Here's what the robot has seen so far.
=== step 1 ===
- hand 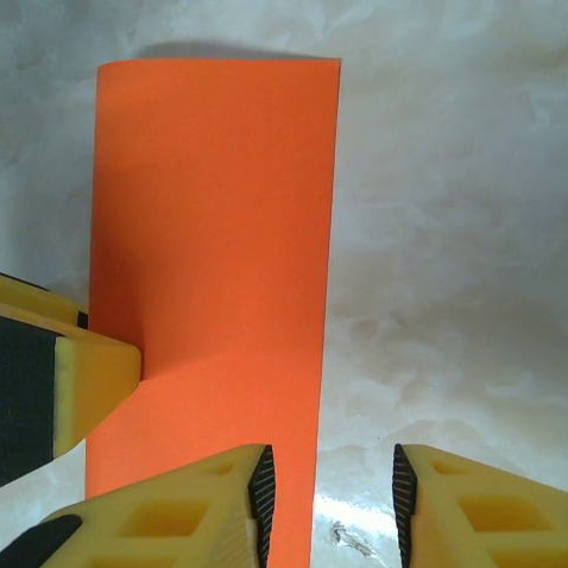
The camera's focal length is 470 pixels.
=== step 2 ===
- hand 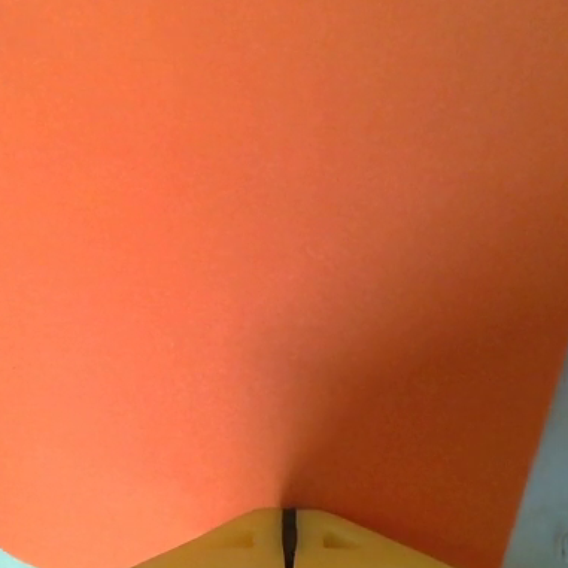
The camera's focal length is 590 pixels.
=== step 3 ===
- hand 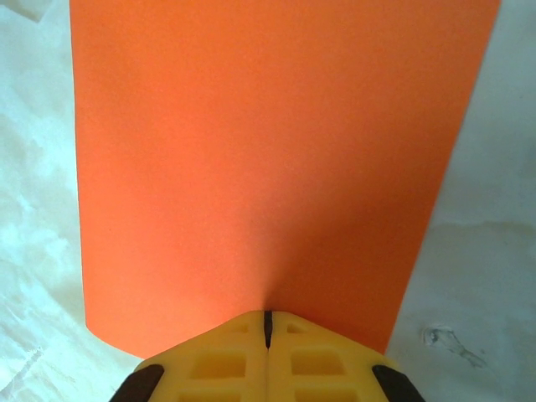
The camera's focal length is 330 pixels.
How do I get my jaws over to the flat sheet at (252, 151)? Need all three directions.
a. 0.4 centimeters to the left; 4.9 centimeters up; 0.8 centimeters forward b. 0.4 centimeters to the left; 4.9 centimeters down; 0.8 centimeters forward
a. 0.4 centimeters to the left; 4.9 centimeters up; 0.8 centimeters forward
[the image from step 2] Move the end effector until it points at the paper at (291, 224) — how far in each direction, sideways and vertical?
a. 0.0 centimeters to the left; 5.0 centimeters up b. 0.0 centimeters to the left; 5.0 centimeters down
a. 0.0 centimeters to the left; 5.0 centimeters up
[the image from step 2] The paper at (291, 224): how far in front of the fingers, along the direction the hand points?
0.7 centimeters
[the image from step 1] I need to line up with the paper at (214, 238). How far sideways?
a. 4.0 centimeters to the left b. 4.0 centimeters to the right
a. 4.0 centimeters to the left
